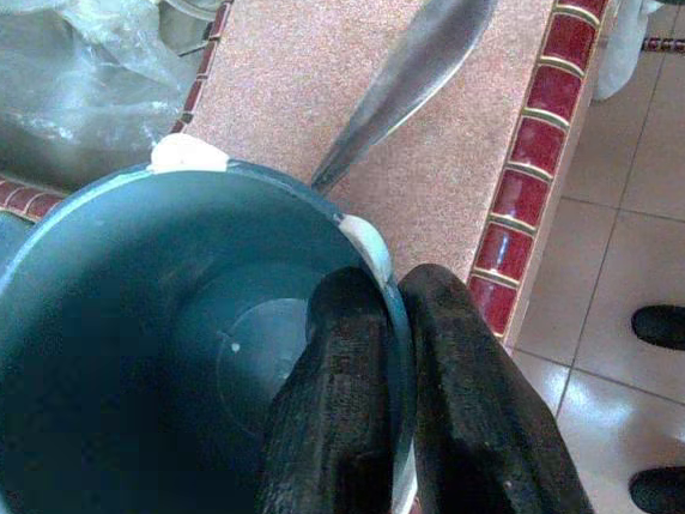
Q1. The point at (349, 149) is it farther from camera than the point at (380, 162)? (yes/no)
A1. no

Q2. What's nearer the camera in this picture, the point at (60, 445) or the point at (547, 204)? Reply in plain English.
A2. The point at (60, 445) is the nearer one.

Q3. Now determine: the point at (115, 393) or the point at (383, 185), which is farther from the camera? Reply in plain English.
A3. The point at (383, 185) is farther.

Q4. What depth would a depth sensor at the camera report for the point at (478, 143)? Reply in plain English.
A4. Its depth is about 6.6 in.

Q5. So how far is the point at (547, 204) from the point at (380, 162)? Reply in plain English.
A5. That's roughly 2.4 in.

